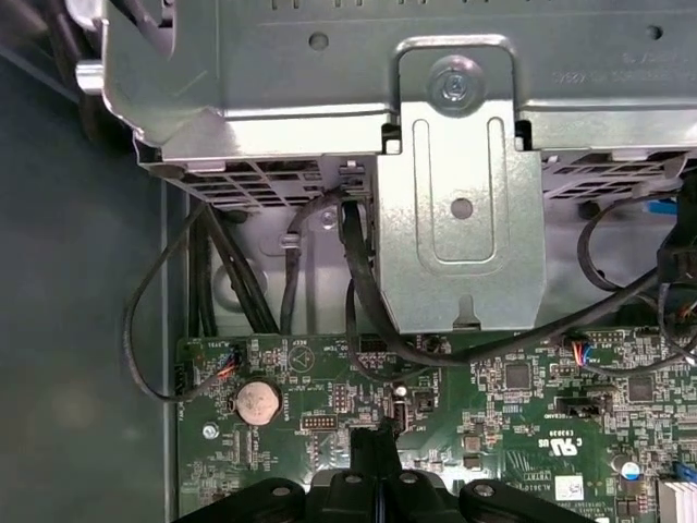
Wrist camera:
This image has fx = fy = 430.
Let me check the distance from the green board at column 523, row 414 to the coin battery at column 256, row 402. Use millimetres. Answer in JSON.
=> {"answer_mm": 127}
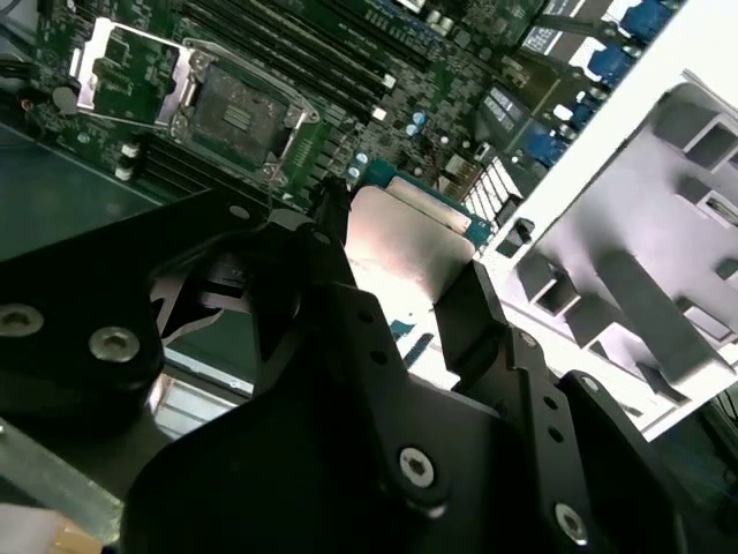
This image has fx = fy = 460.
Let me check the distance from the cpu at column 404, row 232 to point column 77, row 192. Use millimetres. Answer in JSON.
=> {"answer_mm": 287}
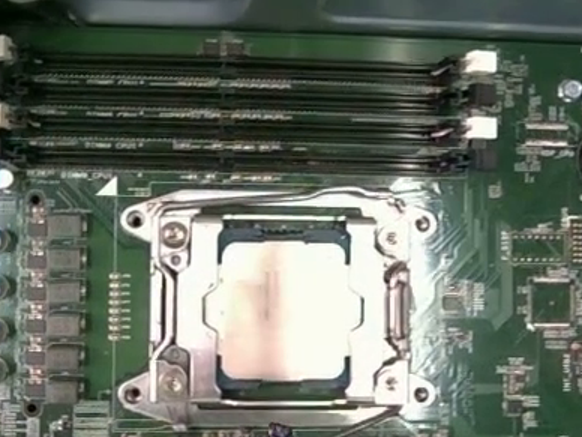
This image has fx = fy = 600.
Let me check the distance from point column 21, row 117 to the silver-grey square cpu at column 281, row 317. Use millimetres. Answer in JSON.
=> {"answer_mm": 101}
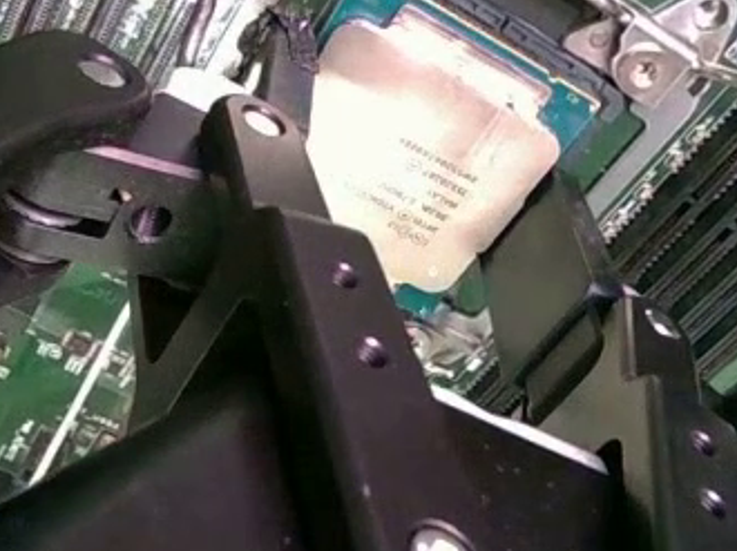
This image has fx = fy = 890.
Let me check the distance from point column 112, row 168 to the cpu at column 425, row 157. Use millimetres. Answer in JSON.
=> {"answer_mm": 63}
